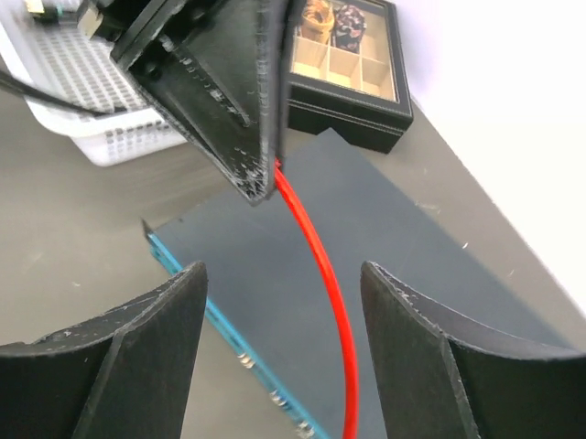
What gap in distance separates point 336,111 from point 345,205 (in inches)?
6.15

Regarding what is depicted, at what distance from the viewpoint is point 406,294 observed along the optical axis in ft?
0.352

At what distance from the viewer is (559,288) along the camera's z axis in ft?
1.718

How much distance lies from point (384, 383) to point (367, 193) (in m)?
0.362

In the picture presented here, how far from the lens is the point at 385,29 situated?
2.111 ft

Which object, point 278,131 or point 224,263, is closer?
point 278,131

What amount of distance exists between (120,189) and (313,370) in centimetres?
29.6

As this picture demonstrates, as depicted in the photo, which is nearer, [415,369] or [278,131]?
[415,369]

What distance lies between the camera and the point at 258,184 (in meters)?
0.166

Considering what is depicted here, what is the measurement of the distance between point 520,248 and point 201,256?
48.0 centimetres

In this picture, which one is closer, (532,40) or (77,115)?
(77,115)

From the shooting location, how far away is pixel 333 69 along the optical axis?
0.613m

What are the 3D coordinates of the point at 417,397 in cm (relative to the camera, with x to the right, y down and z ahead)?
(3.0, 4.2, 8.5)

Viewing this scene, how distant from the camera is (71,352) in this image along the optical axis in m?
0.061

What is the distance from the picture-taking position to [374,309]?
0.127 metres

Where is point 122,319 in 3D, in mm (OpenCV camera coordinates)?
(-42, 24, 87)

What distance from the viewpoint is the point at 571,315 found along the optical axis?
503 millimetres

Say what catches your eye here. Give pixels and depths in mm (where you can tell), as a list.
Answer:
- switch (384, 247): 422 mm
- red cable (320, 264)
